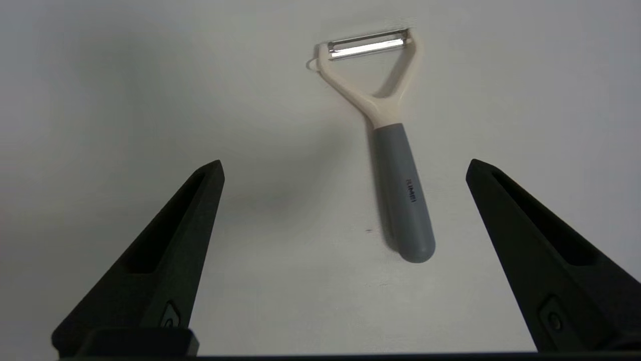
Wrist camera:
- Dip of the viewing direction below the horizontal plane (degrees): 82
